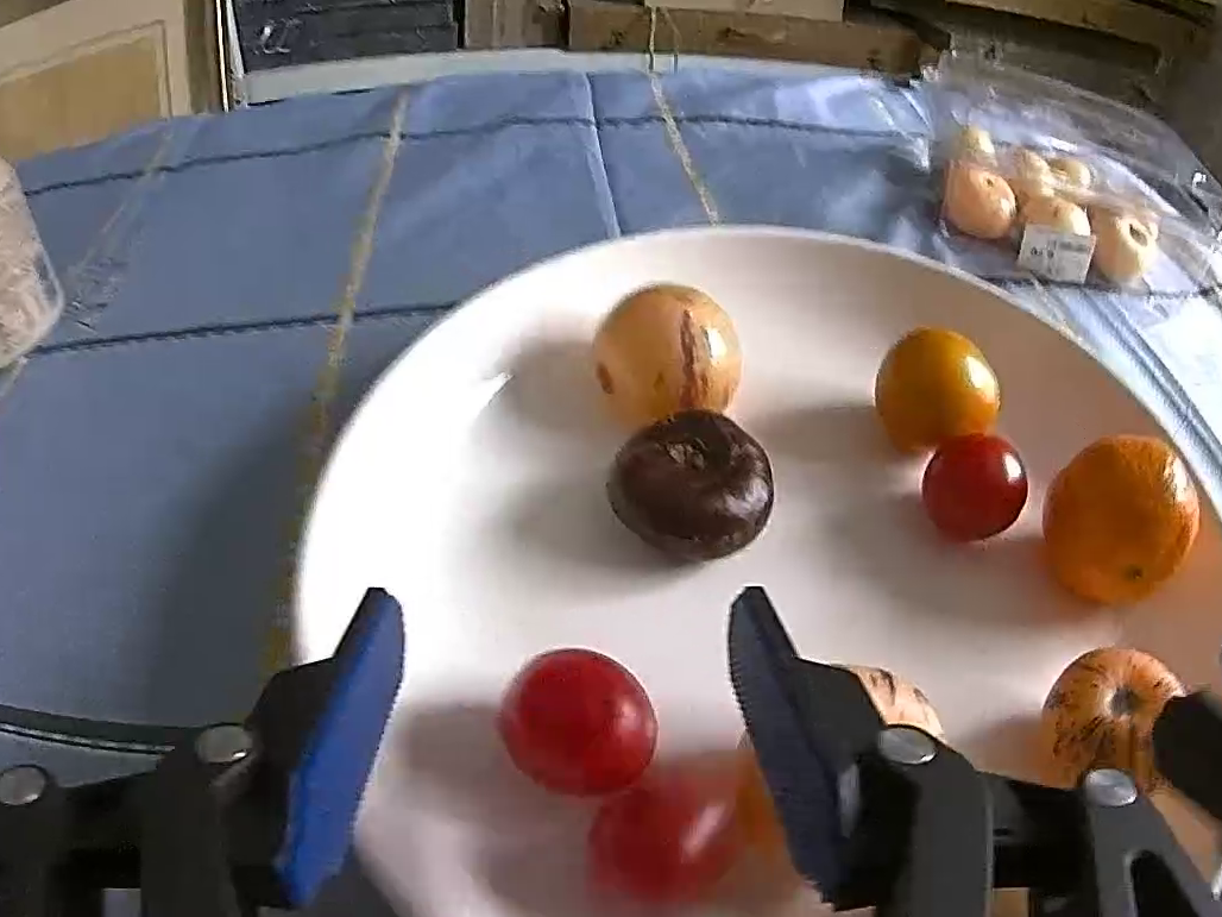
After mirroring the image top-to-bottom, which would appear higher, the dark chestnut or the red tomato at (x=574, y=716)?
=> The red tomato.
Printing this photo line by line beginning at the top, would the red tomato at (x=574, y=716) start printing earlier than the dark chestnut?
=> No.
